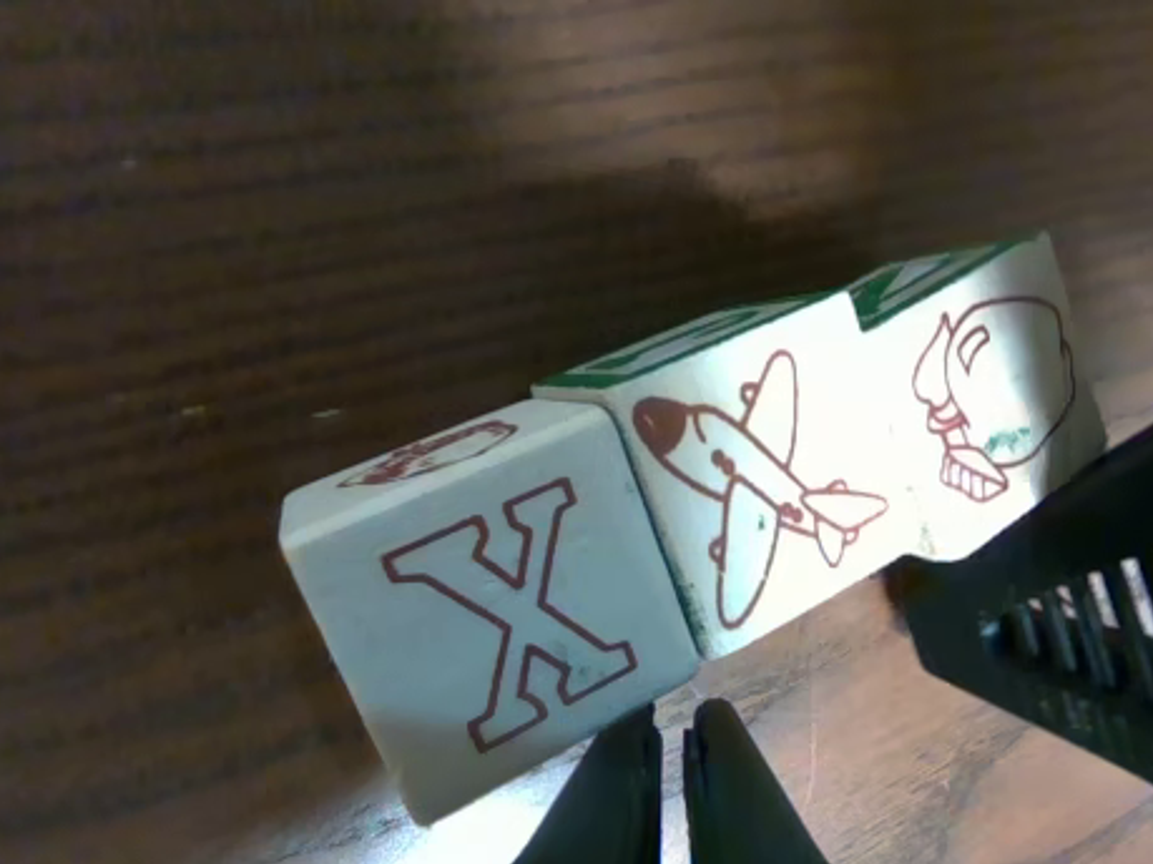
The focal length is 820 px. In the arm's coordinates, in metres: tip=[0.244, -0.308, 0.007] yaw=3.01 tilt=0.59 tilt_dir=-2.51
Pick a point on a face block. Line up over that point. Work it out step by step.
Face block: pixel (983, 405)
Where the gripper would land: (607, 691)
Offset right in the image ≈ 0.035 m
Offset up in the image ≈ 0.040 m
Image right, in the arm's axes = (cos(yaw), sin(yaw)) = (cos(3.01), sin(3.01)) = (-0.991, 0.131)
Image up, in the arm's axes = (-sin(yaw), cos(yaw)) = (-0.131, -0.991)
Move = offset right * image right + offset up * image up = 0.035 * (-0.991, 0.131) + 0.040 * (-0.131, -0.991) = (-0.040, -0.035) m
Target = tip + move = (0.244, -0.308) + (-0.040, -0.035) = (0.204, -0.343) m
Distance to move = sqrt((-0.040)^2 + (-0.035)^2) = 0.053 m
Lined up already (within 0.02 m)? 0.053 >= 0.02, so no
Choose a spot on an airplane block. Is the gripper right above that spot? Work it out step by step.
Airplane block: pixel (744, 491)
Where the gripper would land: (607, 691)
Offset right in the image ≈ 0.003 m
Offset up in the image ≈ 0.031 m
Image right, in the arm's axes = (cos(yaw), sin(yaw)) = (cos(3.01), sin(3.01)) = (-0.991, 0.131)
Image up, in the arm's axes = (-sin(yaw), cos(yaw)) = (-0.131, -0.991)
Move = offset right * image right + offset up * image up = 0.003 * (-0.991, 0.131) + 0.031 * (-0.131, -0.991) = (-0.007, -0.030) m
Target = tip + move = (0.244, -0.308) + (-0.007, -0.030) = (0.237, -0.338) m
Distance to move = sqrt((-0.007)^2 + (-0.030)^2) = 0.031 m
Lined up (within 0.02 m)? 0.031 >= 0.02, so no
